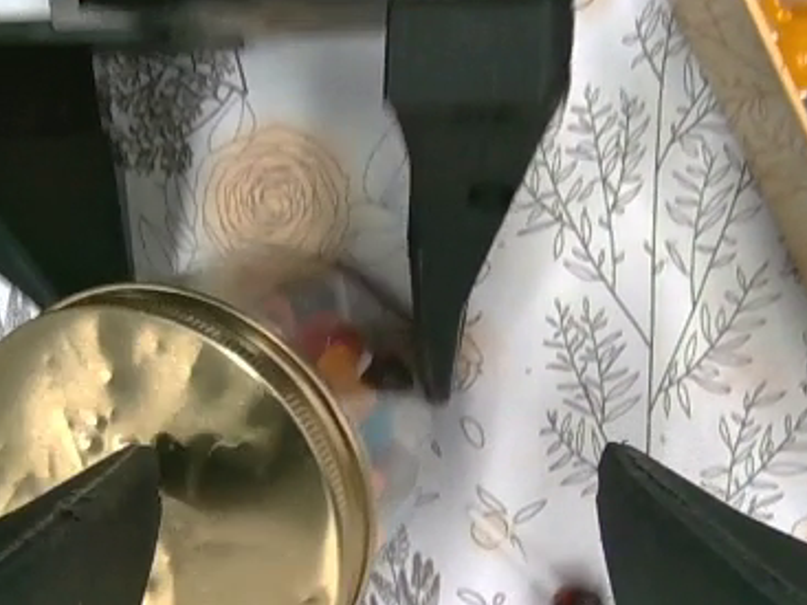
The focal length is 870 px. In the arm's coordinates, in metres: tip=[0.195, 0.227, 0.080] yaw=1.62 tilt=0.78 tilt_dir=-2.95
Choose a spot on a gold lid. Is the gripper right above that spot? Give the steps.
Gold lid: pixel (267, 544)
Going straight down, the gripper lands at: (379, 466)
Gap right in the image ≈ -0.020 m
Gap up in the image ≈ -0.014 m
Image right, in the arm's axes = (cos(yaw), sin(yaw)) = (cos(1.62), sin(1.62)) = (-0.049, 0.999)
Image up, in the arm's axes = (-sin(yaw), cos(yaw)) = (-0.999, -0.049)
Move = gap right × image right + gap up × image up = -0.020 × (-0.049, 0.999) + (-0.014) × (-0.999, -0.049) = (0.015, -0.019) m
Goal = tip + move = (0.195, 0.227) + (0.015, -0.019) = (0.210, 0.208) m
Distance to move = √(0.015² + (-0.019)²) = 0.024 m
Lined up (within 0.02 m)? 0.024 ≥ 0.02, so no
